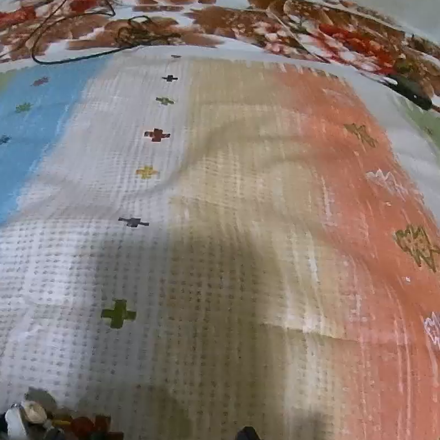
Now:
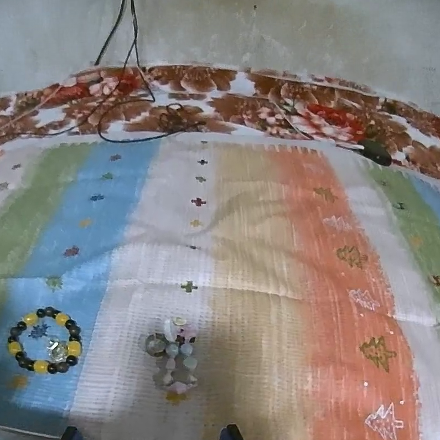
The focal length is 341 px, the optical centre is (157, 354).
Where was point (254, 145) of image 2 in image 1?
[248, 61]
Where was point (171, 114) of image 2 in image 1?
[134, 28]
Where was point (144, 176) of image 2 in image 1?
[76, 101]
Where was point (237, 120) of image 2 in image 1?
[224, 34]
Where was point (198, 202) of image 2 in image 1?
[156, 135]
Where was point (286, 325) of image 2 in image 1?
[315, 405]
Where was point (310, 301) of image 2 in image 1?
[359, 339]
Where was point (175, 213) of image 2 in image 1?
[114, 155]
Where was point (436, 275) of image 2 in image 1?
out of view
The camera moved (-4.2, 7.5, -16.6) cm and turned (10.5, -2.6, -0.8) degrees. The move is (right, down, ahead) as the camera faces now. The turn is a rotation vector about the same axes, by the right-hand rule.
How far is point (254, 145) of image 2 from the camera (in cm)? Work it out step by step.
Match in image 1: (248, 61)
Lens distortion: too large to triangulate
Depth: about 51.0 cm
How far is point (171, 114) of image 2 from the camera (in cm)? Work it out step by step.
Match in image 1: (134, 28)
Lens distortion: too large to triangulate
Depth: about 59.6 cm
